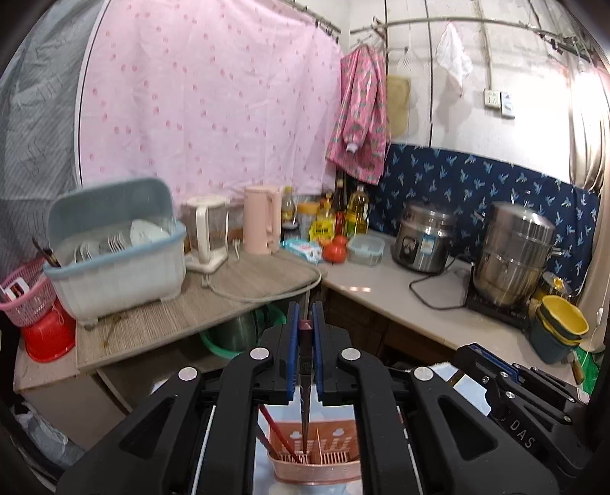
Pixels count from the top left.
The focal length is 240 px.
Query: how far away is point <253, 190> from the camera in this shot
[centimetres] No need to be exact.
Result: 80 centimetres
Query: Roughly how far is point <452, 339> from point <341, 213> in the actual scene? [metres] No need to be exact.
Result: 0.77 metres
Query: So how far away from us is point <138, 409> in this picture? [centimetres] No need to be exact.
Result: 4 centimetres
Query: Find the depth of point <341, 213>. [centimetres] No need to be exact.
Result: 112 centimetres
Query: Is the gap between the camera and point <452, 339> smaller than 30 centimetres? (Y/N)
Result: N
